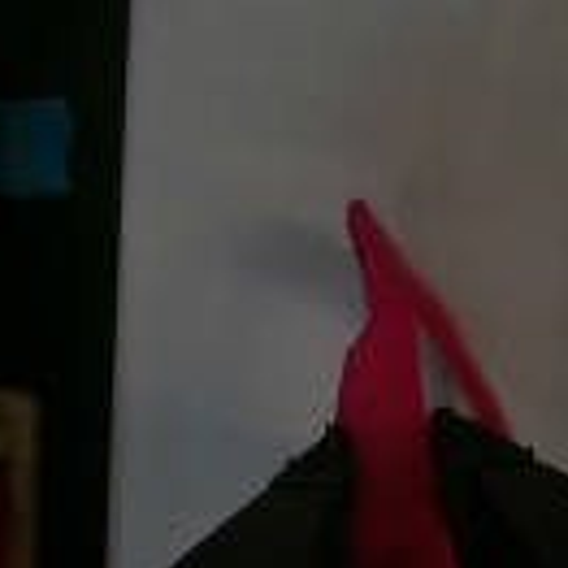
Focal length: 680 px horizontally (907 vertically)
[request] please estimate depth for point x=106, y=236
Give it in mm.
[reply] Approximately 256 mm.
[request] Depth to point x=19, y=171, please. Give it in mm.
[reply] Approximately 259 mm.
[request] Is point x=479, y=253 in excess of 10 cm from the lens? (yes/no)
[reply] Yes.
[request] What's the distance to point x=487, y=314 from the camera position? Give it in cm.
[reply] Approximately 24.1 cm.
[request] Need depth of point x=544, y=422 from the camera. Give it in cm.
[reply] Approximately 24.0 cm.
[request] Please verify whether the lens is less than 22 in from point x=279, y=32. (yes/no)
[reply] Yes.
